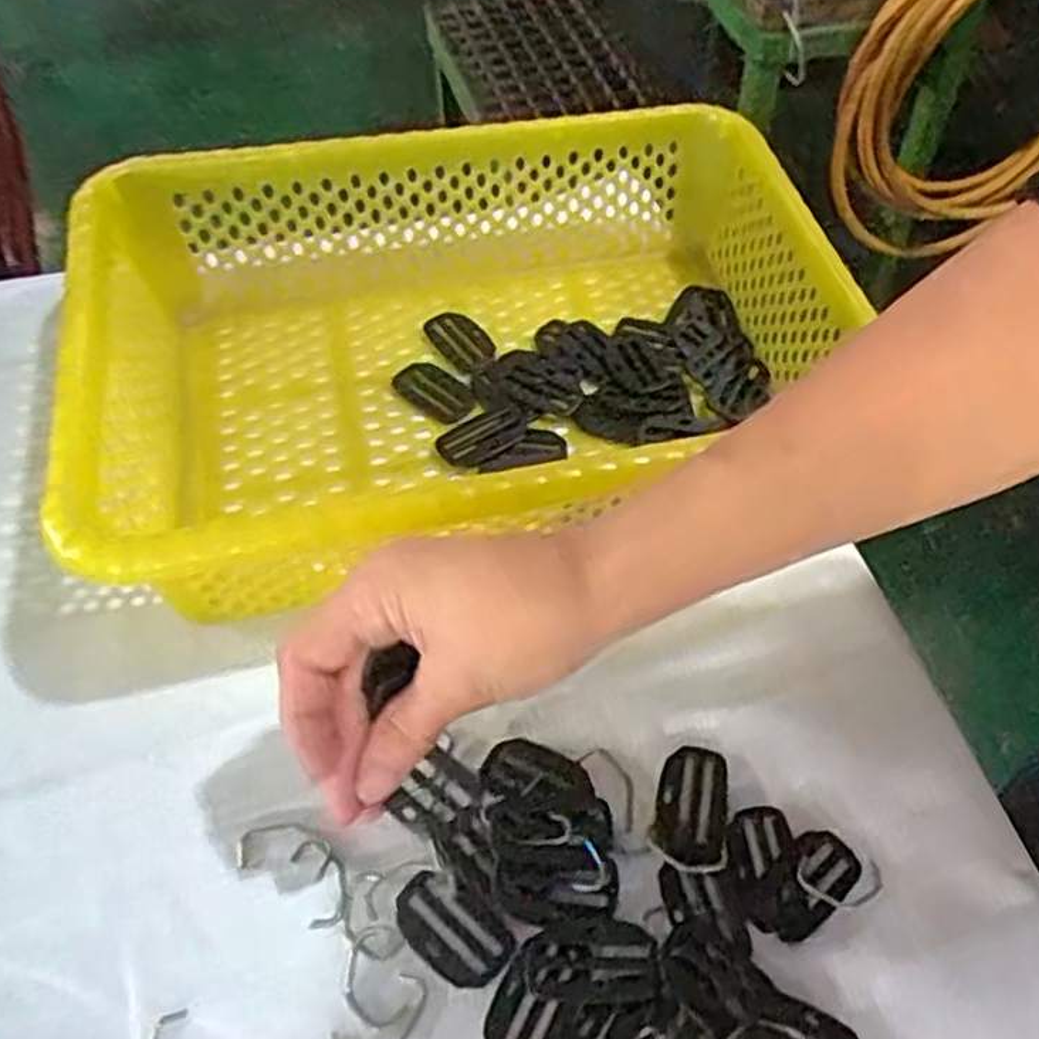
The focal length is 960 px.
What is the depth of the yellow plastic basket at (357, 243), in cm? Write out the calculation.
Endpoints: (50, 395), (873, 316)
Physical size: about 40.7 cm
Size in the image = sqrt((873 - 50)^2 + (395 - 316)^2) = 827 px
Distance = focal length * physical size / size in the image = 960 * 40.7 / 827 = 47.2 cm
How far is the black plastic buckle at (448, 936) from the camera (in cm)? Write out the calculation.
Endpoints: (404, 885), (499, 973)
Physical size: about 4.7 cm
Size in the image = sqrt((499 - 404)^2 + (973 - 885)^2) = 129 px
Distance = focal length * physical size / size in the image = 960 * 4.7 / 129 = 35.0 cm
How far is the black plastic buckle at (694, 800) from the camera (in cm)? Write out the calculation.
Endpoints: (695, 746), (685, 866)
Physical size: about 4.8 cm
Size in the image = sqrt((695 - 685)^2 + (866 - 746)^2) = 120 px
Distance = focal length * physical size / size in the image = 960 * 4.8 / 120 = 38.4 cm
